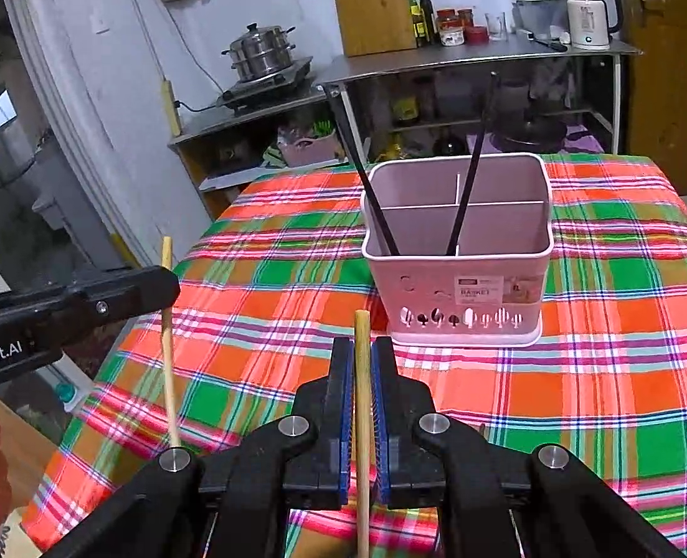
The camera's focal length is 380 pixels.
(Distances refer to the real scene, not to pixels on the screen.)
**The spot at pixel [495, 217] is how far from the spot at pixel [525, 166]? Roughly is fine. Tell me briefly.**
Estimated: 6cm.

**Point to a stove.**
[268, 88]

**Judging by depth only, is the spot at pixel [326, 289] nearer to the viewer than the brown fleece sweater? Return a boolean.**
I don't see a brown fleece sweater.

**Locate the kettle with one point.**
[590, 17]

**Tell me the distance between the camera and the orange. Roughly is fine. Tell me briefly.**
This photo doesn't show any orange.

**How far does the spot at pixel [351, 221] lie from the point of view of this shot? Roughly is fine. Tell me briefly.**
It's 52cm away.

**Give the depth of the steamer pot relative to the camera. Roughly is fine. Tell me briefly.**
The camera is 127cm from the steamer pot.

